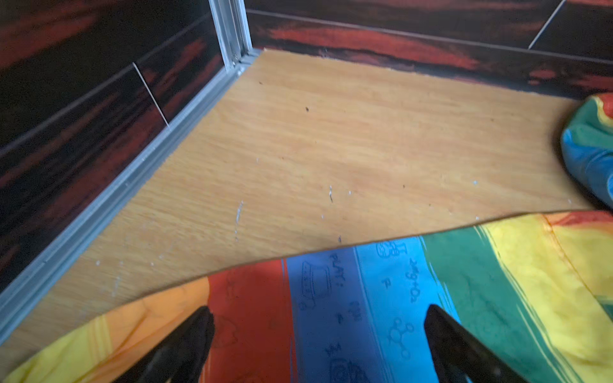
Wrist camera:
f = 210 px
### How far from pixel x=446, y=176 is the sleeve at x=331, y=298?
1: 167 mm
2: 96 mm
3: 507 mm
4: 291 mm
1

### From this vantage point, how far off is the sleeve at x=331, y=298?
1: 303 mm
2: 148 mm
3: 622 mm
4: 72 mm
2

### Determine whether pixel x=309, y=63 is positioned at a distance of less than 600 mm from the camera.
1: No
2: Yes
2

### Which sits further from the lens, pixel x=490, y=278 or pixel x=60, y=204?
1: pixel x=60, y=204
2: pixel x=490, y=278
1

